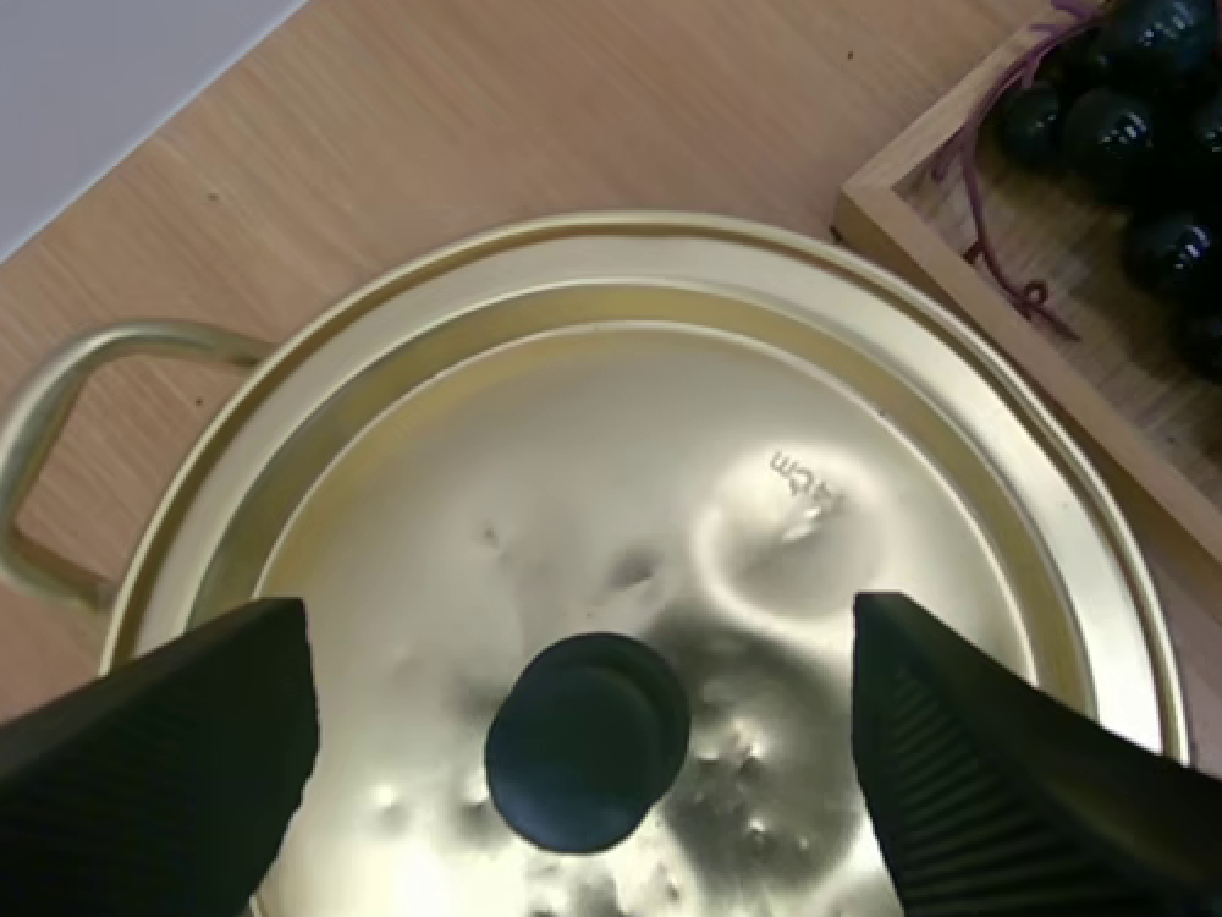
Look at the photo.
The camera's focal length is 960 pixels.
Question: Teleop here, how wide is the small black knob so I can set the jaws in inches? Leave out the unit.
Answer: 1.0

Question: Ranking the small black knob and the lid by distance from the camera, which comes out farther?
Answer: lid

